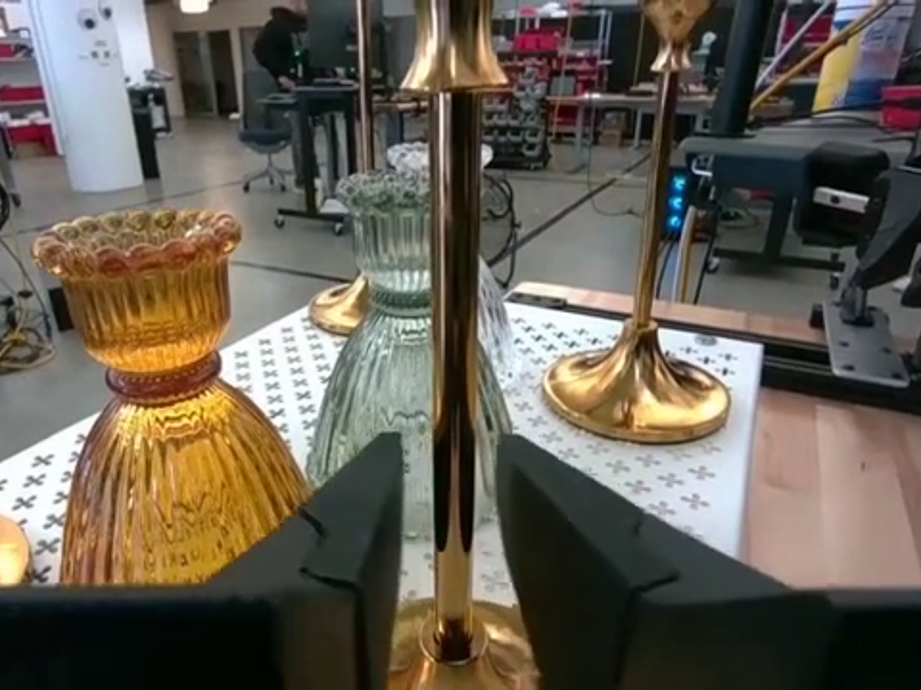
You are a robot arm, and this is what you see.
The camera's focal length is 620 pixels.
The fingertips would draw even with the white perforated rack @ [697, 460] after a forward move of 8 centimetres.
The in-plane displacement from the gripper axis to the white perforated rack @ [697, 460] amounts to 9 centimetres right and 5 centimetres down.
